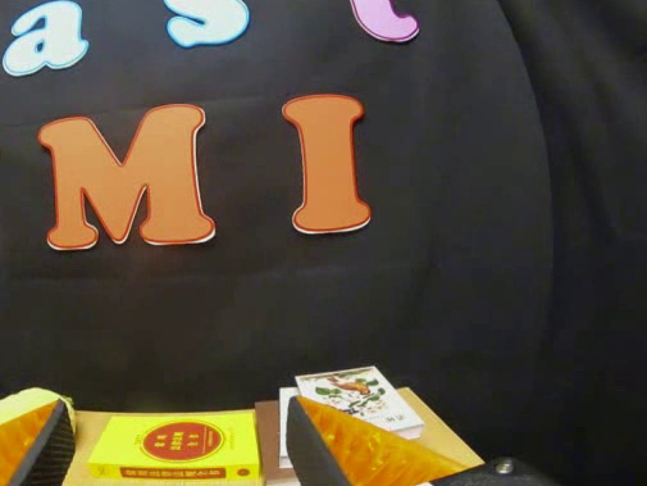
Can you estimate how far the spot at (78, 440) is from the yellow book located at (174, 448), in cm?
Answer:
Around 19.2 cm.
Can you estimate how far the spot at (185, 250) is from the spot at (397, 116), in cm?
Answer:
Around 54.0 cm.
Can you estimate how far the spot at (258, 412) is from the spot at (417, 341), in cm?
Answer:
Around 40.2 cm.
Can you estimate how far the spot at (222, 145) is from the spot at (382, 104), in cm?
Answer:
Around 34.8 cm.
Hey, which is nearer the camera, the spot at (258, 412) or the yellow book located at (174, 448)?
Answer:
Going with the yellow book located at (174, 448).
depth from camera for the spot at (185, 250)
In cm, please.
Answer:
Somewhere near 78.5 cm.
